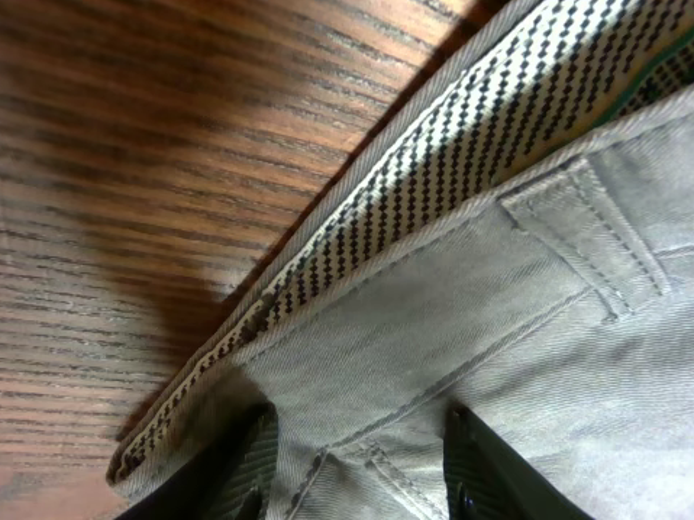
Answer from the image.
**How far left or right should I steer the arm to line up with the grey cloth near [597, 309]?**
Right by 5.0 centimetres.

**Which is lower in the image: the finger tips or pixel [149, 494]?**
Pixel [149, 494].

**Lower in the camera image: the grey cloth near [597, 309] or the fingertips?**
The fingertips.

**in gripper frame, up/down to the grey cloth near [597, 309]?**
Up by 1.9 centimetres.

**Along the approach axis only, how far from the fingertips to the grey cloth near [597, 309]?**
~1.4 centimetres.

